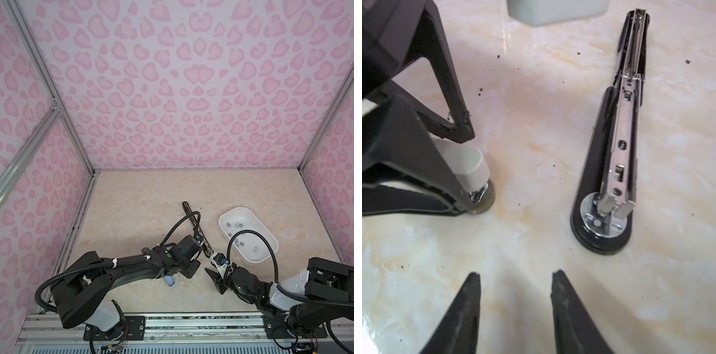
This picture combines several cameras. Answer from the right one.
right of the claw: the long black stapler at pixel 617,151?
yes
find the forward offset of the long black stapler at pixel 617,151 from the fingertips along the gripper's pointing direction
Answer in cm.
approx. 6.7 centimeters
